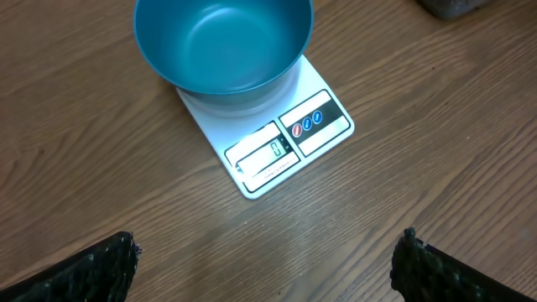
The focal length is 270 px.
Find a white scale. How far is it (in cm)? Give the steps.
Pixel: (271, 134)
Opposite edges: (213, 147), (322, 77)
Apparent span = √((322 − 213)² + (147 − 77)²) = 130 px
Real span ≈ 15.2 cm
Depth = focal length × real span / apparent span = 270 × 15.2 / 130 = 31.6 cm
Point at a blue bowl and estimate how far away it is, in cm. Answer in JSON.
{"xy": [221, 45], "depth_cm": 31.3}
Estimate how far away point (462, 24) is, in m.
0.373
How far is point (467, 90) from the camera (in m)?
0.347
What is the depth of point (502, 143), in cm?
32.9
